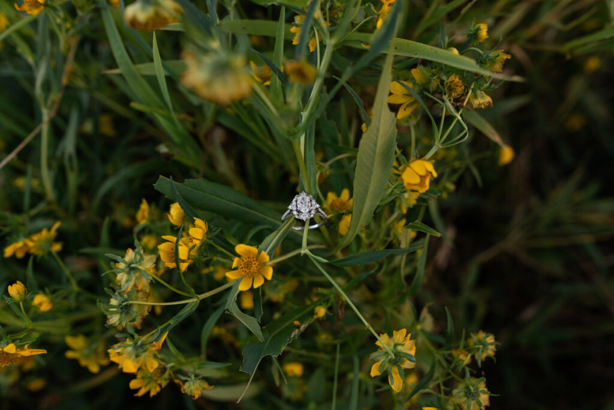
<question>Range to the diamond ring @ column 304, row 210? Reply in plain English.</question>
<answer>Estimated at 26.2cm.</answer>
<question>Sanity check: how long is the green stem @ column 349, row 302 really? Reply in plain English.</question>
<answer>Around 6.4cm, longest side.</answer>
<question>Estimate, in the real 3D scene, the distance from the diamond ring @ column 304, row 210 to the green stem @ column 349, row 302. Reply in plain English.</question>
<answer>~4.9cm</answer>
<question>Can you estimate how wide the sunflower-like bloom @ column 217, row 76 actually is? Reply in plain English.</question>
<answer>That'd be about 2.2cm.</answer>
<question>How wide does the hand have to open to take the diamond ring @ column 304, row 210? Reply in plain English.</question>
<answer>About 2.0cm.</answer>
